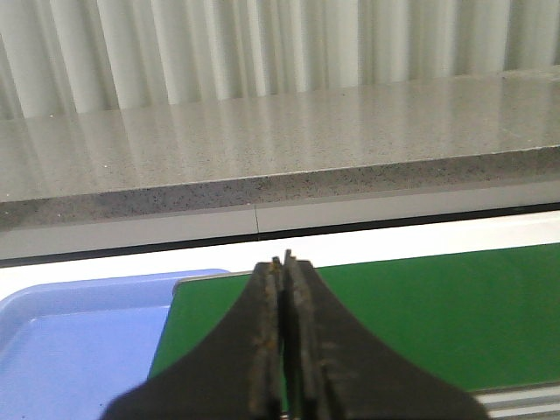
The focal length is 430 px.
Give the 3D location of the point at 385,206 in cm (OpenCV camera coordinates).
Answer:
(14.3, 2.2, 58.5)

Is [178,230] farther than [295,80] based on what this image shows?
No

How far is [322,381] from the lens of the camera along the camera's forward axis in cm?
6.7

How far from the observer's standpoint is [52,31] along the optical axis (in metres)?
1.01

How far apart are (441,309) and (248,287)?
10.39 inches

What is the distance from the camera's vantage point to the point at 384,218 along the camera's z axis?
1.945 ft

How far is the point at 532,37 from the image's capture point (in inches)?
43.03

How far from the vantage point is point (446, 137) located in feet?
2.05

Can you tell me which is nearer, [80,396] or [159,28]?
[80,396]

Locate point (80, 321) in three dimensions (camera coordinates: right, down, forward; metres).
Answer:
(-0.214, 0.140, 0.461)

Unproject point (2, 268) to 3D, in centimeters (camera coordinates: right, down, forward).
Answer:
(-38.0, 10.6, 59.0)

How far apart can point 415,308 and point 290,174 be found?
0.885 ft

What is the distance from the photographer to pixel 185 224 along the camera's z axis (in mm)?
583

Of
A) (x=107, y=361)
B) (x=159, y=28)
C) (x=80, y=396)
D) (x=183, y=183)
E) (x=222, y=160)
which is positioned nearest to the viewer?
(x=80, y=396)

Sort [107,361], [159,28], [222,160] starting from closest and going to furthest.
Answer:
1. [107,361]
2. [222,160]
3. [159,28]

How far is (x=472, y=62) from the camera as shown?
1.10 metres

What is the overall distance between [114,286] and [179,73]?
70.5 centimetres

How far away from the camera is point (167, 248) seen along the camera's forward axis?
1.953 ft

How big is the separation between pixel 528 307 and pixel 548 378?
68 mm

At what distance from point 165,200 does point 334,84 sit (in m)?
0.66

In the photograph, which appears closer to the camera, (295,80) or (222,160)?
(222,160)

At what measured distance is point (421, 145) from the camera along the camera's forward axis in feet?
1.99

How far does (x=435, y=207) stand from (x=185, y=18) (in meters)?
0.74
